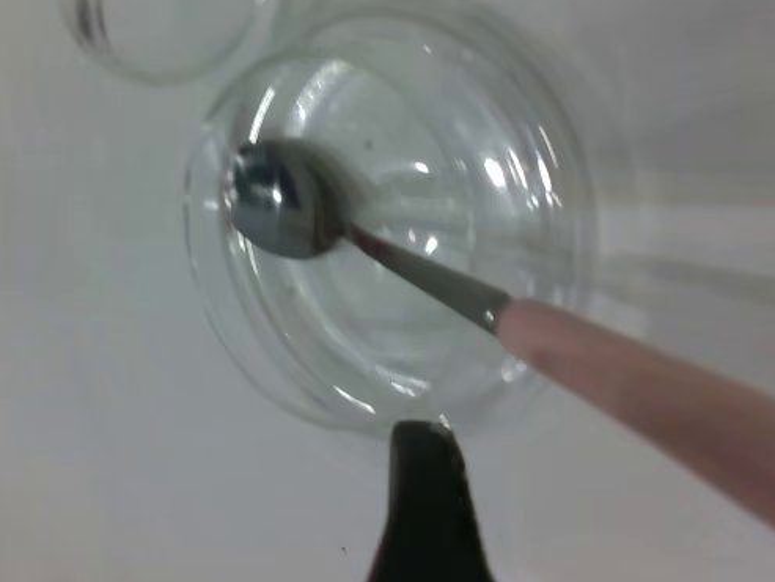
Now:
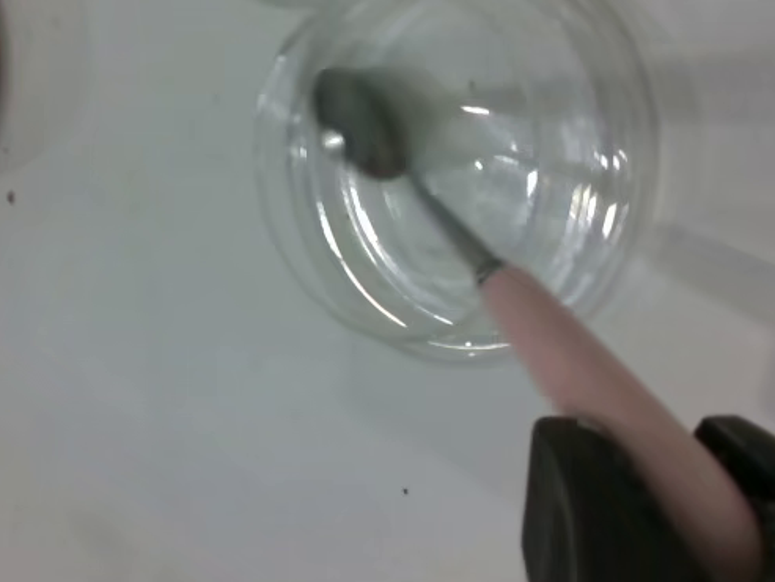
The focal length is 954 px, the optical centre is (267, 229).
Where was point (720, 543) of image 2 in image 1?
on the gripper
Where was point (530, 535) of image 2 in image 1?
on the gripper
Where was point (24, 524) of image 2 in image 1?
out of view
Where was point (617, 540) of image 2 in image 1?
on the gripper
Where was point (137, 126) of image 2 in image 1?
[46, 198]
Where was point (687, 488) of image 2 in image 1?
on the gripper
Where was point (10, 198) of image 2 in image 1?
out of view
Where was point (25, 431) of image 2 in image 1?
out of view
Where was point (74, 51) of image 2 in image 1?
out of view
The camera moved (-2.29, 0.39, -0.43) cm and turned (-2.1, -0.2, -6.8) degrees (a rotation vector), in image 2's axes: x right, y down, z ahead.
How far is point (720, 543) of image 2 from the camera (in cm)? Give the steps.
Same point in image 1: it moves with the camera, so can't triangulate
Estimated depth ≈ 11.0 cm
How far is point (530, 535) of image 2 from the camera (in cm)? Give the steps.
Same point in image 1: it moves with the camera, so can't triangulate
Estimated depth ≈ 12.8 cm
